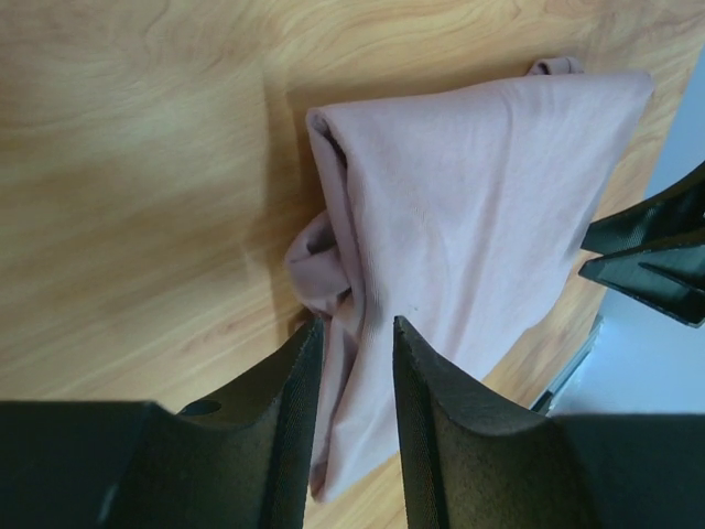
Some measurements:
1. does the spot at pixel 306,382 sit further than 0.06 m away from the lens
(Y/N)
Y
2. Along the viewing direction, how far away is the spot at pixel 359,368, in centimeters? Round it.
18 cm
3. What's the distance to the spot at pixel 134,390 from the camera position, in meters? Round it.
0.14 m
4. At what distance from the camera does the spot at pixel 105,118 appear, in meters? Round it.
0.11 m
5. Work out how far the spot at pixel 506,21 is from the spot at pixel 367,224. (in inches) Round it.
5 in
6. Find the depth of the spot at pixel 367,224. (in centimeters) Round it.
15 cm
